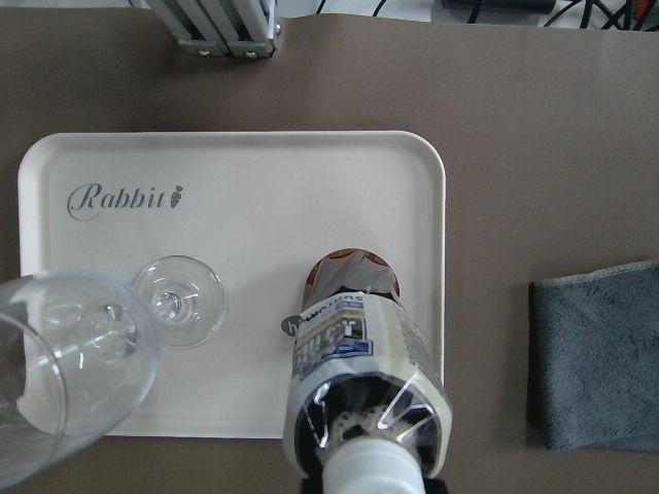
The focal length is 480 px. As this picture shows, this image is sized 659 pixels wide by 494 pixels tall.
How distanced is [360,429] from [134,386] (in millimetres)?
112

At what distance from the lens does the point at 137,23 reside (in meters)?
0.348

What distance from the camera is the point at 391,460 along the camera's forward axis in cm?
14.1

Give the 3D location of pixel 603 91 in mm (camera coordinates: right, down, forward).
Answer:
(195, -110, 339)

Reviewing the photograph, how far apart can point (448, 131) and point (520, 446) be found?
0.238m

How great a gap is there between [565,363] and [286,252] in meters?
0.214

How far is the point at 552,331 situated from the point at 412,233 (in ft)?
0.388

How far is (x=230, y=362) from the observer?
1.166 ft

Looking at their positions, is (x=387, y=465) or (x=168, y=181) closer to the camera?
(x=387, y=465)

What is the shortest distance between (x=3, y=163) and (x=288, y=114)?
21.8cm

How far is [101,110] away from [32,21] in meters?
0.084

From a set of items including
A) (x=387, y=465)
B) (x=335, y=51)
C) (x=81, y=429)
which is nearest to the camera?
(x=387, y=465)

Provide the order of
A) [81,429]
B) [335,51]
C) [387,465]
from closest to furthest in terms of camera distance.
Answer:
[387,465], [81,429], [335,51]

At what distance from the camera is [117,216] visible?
0.354 m

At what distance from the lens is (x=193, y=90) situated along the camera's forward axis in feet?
1.144

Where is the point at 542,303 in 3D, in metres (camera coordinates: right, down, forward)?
(0.149, 0.041, 0.335)

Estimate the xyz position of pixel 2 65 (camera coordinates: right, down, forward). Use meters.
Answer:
(-0.244, -0.134, 0.352)

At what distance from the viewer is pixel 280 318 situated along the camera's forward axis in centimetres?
35.3

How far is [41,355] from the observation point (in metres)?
0.181

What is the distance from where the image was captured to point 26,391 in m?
0.179

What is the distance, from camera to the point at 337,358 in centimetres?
17.5

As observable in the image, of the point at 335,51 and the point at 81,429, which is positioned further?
the point at 335,51
